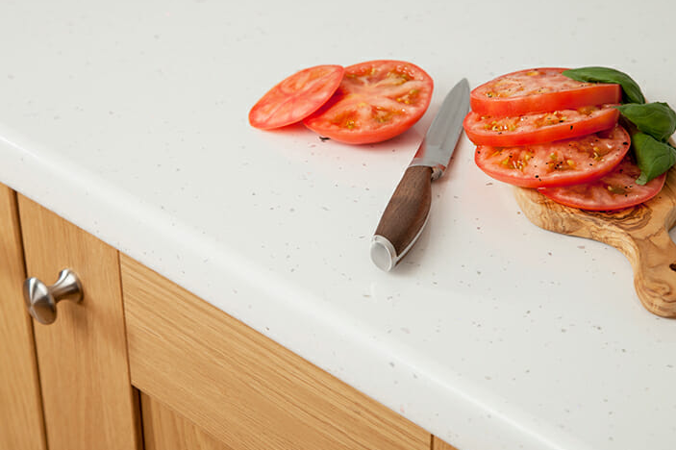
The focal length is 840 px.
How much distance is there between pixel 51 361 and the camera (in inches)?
27.8

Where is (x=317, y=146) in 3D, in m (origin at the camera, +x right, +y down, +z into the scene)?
(-0.01, -0.06, 0.59)

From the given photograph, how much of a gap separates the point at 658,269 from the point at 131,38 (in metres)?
0.47

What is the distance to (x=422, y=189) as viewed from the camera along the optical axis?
52 centimetres

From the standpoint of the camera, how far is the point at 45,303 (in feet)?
2.06

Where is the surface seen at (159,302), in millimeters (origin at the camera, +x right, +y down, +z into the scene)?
(-123, 53, 572)

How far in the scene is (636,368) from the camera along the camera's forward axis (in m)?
0.43

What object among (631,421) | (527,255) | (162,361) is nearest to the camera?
(631,421)

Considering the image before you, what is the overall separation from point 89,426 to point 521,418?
42 cm

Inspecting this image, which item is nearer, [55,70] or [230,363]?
[230,363]

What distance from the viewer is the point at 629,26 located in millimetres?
752

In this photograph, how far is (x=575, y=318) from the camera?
0.46 metres

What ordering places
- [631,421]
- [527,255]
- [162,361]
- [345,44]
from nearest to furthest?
[631,421] → [527,255] → [162,361] → [345,44]

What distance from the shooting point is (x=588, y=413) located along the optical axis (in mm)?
409

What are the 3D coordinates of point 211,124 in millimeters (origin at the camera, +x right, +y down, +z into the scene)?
(-93, -74, 612)

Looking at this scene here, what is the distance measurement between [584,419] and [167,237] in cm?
27

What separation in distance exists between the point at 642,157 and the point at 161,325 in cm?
33

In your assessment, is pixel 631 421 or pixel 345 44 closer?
pixel 631 421

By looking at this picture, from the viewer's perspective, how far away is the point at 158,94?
0.64 m

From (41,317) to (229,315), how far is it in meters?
0.19

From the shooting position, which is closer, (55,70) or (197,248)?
(197,248)

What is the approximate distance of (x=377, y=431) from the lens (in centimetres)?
49

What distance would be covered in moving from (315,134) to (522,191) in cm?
16
